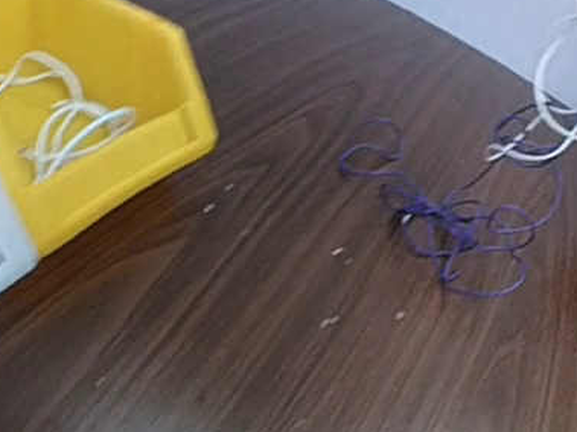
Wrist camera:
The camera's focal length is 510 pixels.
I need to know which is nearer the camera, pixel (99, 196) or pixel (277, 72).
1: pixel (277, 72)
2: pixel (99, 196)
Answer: 2: pixel (99, 196)
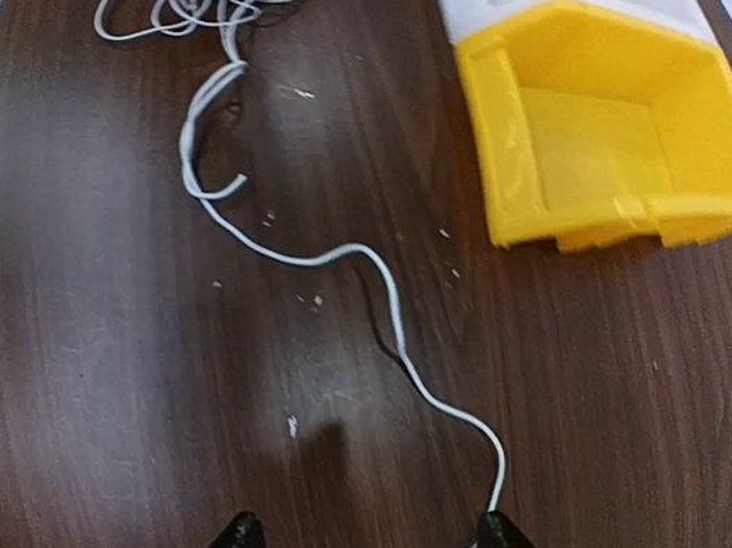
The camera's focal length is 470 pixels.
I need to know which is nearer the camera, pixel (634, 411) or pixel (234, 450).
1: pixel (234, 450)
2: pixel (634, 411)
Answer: 1: pixel (234, 450)
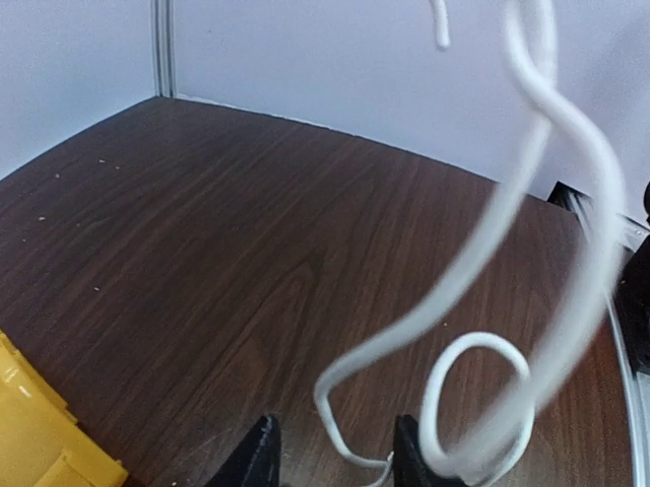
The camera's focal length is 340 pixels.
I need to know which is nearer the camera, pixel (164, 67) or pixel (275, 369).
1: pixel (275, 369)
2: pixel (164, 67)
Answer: 1: pixel (275, 369)
